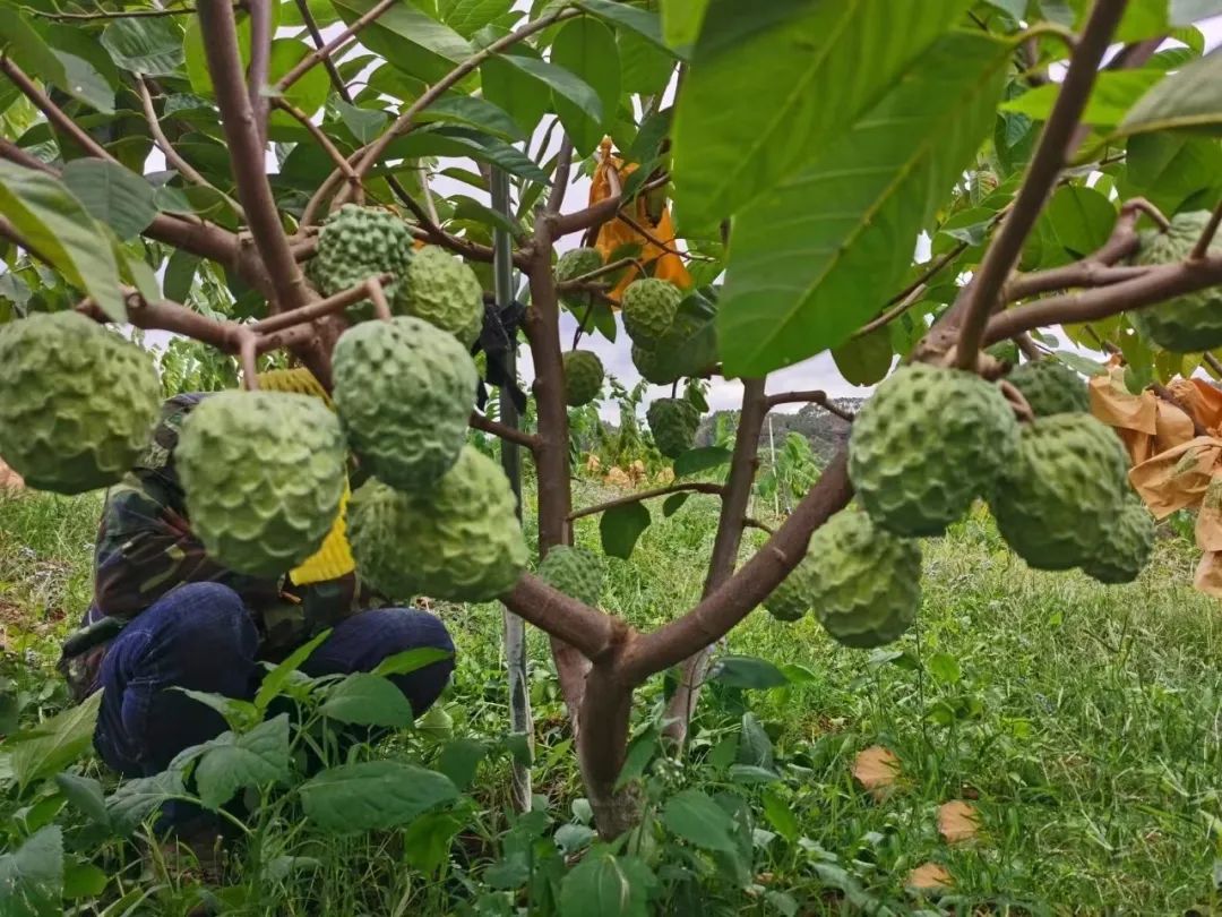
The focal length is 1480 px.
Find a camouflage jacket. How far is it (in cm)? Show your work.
Pixel: (181, 558)
Endpoints: (103, 521), (327, 626)
Size in the image = √((327 − 103)² + (626 − 521)²) = 247 px
Physical size ≈ 33.2 cm
Distance from the camera = focal length × physical size ÷ size in the image = 1480 × 33.2 ÷ 247 = 198.9 cm
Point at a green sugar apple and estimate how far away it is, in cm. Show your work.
Pixel: (260, 477)
Endpoints: (258, 392), (265, 575)
Size in the image = √((265 − 258)² + (575 − 392)²) = 183 px
Physical size ≈ 11.6 cm
Distance from the camera = focal length × physical size ÷ size in the image = 1480 × 11.6 ÷ 183 = 93.8 cm
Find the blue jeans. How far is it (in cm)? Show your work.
Pixel: (231, 669)
Endpoints: (104, 693), (444, 630)
Size in the image = √((444 − 104)² + (693 − 630)²) = 346 px
Physical size ≈ 42.2 cm
Distance from the camera = focal length × physical size ÷ size in the image = 1480 × 42.2 ÷ 346 = 180.5 cm
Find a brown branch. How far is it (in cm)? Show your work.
Pixel: (741, 583)
Endpoints: (633, 684), (849, 483)
Size in the image = √((849 − 633)² + (684 − 483)²) = 295 px
Physical size ≈ 23.3 cm
Distance from the camera = focal length × physical size ÷ size in the image = 1480 × 23.3 ÷ 295 = 116.9 cm
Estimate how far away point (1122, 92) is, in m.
0.888
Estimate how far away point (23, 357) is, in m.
0.936
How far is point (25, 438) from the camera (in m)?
0.943
